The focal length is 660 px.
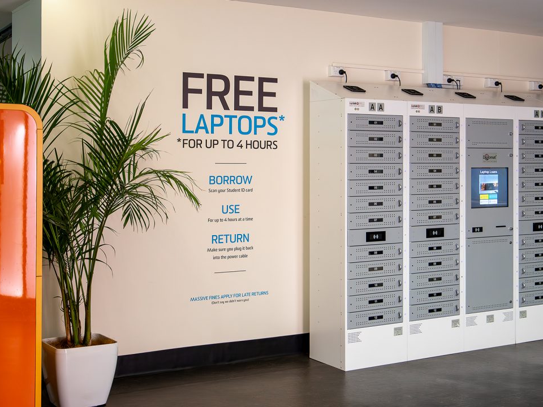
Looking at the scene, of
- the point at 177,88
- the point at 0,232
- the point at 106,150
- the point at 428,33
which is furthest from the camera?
the point at 428,33

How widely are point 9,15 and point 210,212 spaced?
7.78 ft

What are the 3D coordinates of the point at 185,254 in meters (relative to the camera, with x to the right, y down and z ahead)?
(-0.66, 0.40, 5.12)

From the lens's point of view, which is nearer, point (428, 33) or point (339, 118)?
point (339, 118)

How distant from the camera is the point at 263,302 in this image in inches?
215

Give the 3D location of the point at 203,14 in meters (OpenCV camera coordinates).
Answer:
(-0.53, -1.47, 5.16)

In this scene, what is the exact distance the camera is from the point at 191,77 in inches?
201

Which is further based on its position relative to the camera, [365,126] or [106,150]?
[365,126]

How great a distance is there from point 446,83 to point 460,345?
244 centimetres

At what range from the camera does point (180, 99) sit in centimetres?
508

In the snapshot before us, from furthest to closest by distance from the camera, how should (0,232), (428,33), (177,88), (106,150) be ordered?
(428,33) > (177,88) > (106,150) > (0,232)

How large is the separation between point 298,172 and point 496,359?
226 cm

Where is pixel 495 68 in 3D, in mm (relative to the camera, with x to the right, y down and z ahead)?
(2241, -1352, 6537)

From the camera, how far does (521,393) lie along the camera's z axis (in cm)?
450

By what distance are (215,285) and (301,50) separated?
2.09 m

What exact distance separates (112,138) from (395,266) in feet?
7.99

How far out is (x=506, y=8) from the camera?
18.0 ft

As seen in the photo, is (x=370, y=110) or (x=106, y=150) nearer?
(x=106, y=150)

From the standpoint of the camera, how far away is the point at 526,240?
593 centimetres

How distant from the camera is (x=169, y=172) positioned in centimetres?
478

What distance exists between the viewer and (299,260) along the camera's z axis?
18.4 ft

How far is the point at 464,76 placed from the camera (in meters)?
6.33

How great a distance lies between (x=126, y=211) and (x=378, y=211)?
6.52 feet
